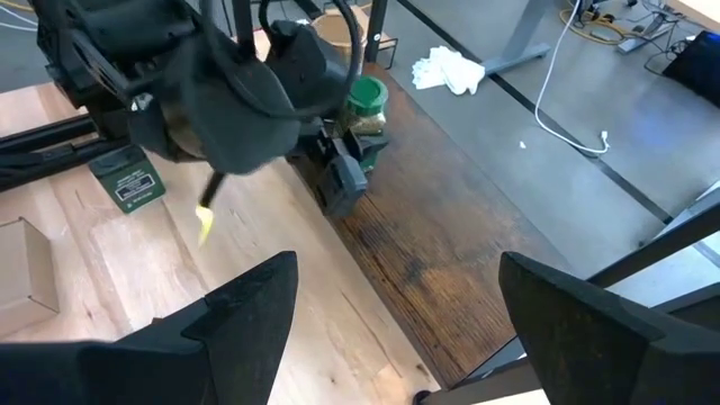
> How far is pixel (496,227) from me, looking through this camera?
1.3 ft
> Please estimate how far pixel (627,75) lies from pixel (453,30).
3.9 ft
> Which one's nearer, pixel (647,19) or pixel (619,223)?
Pixel (619,223)
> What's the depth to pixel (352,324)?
1.4 ft
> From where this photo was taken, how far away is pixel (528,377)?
0.7 ft
